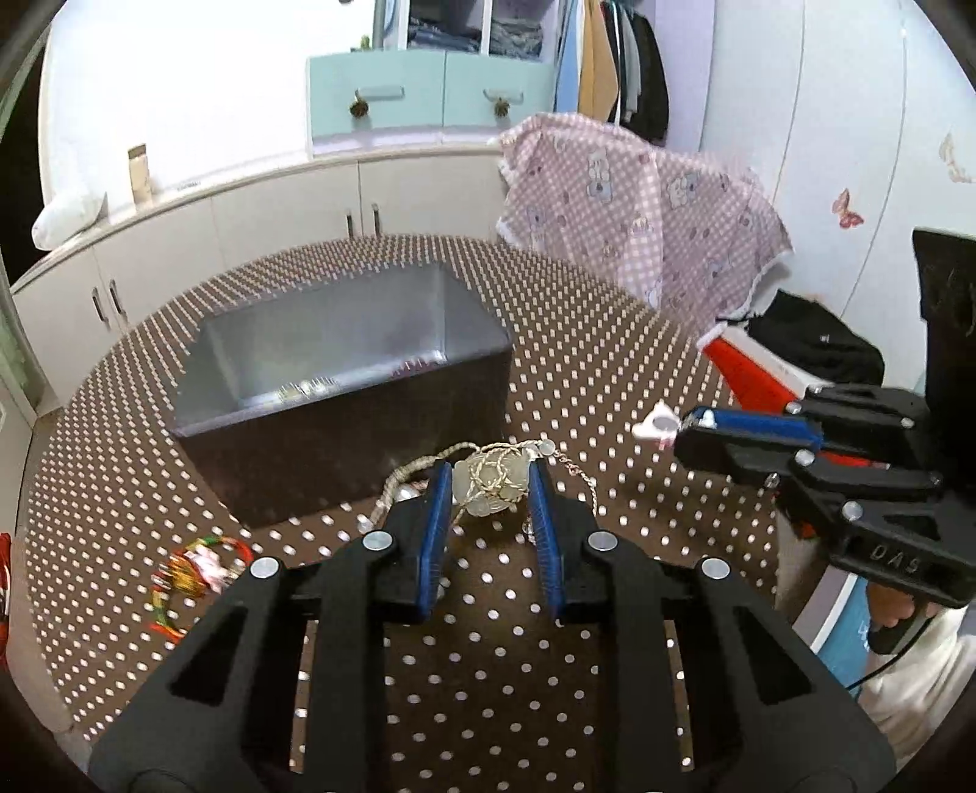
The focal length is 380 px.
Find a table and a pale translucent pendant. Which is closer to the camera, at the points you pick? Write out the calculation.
Table: pixel (610, 366), depth ≈ 25.4 cm
Pale translucent pendant: pixel (488, 488), depth ≈ 12.5 cm
Compare the depths: 12.5 < 25.4
Closer: pale translucent pendant
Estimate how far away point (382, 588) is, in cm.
6.5
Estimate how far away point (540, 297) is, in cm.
32.3
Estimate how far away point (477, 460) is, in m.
0.13
